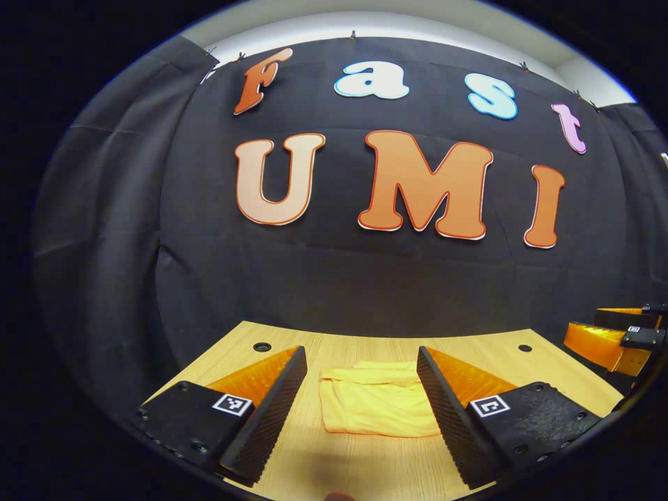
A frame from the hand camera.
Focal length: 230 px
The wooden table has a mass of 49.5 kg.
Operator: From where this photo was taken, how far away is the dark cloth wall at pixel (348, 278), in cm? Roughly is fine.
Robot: About 65 centimetres.
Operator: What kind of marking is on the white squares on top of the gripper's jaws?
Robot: Black-and-white fiducial marker patterns
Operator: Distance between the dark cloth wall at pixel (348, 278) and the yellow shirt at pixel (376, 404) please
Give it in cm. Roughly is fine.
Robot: About 40 centimetres.
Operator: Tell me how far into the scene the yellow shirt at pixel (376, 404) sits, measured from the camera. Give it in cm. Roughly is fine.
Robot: About 37 centimetres.
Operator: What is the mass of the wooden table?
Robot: The wooden table has a mass of 49.5 kg.
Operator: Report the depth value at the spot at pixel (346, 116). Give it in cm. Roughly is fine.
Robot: About 55 centimetres.
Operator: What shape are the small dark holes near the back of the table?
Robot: Round
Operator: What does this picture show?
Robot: A fisheye view of a gripper's two jaws over a wooden table with a folded yellow cloth item on it, in front of a black cloth backdrop with colourful letters.
